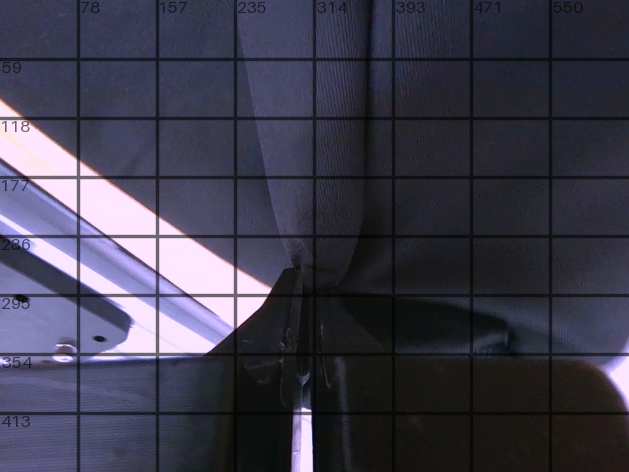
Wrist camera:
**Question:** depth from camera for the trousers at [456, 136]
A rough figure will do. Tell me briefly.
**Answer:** 143 mm.

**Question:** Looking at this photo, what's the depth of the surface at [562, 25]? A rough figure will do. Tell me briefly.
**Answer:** Looks like 123 mm.

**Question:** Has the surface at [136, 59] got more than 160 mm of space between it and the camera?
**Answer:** no

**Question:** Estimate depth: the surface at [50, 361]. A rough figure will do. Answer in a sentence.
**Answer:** The depth is 228 mm.

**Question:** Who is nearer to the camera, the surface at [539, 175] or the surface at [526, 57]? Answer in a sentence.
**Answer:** The surface at [526, 57] is closer.

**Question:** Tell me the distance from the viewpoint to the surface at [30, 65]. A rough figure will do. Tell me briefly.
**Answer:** Somewhere near 127 mm.

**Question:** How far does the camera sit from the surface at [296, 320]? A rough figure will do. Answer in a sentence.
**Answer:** That's 101 mm.

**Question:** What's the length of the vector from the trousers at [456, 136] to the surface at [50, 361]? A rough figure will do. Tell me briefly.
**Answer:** Roughly 221 mm in a straight line.

